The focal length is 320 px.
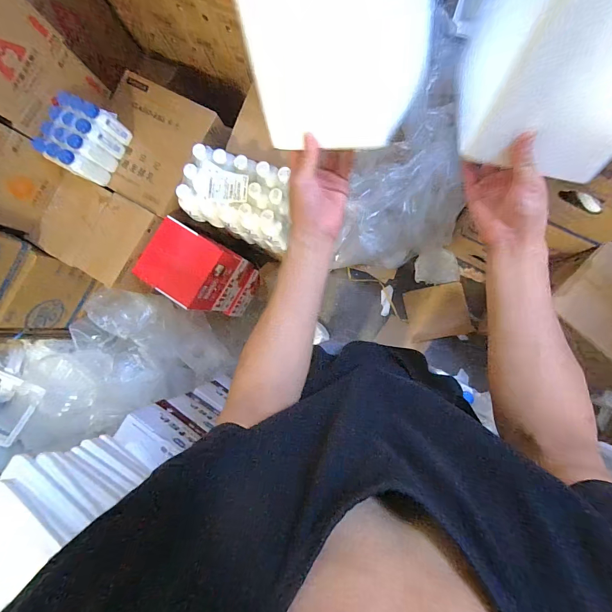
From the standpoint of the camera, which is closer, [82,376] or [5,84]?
[5,84]

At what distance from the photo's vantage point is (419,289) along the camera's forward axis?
4.456 ft

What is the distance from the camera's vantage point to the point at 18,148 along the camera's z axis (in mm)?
888

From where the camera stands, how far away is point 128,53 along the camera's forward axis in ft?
3.848

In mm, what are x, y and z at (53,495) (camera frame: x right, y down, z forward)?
(-471, 352, 606)

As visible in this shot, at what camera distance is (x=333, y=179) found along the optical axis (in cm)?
40.7

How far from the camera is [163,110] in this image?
3.343ft

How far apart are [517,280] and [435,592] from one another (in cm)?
32.6

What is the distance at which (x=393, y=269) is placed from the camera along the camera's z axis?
1381mm

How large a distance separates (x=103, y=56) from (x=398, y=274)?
1362 millimetres

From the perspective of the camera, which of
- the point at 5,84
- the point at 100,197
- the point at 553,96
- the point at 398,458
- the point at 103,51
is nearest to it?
the point at 398,458

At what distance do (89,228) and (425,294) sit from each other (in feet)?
4.071

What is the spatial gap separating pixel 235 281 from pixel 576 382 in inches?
41.12

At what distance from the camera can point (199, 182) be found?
91.7cm

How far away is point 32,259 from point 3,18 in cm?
59.5

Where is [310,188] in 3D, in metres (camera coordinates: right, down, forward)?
(0.006, -0.146, 0.398)

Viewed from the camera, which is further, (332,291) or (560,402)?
(332,291)

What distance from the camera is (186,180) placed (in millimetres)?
922

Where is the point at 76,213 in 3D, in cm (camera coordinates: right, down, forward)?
(-72.1, -29.4, 101.0)

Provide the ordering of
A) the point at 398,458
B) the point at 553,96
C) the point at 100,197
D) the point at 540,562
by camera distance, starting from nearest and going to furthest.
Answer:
the point at 540,562
the point at 398,458
the point at 553,96
the point at 100,197

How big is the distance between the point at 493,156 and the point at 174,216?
93.9 centimetres

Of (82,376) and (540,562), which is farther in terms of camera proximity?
(82,376)

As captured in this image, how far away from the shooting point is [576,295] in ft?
2.672
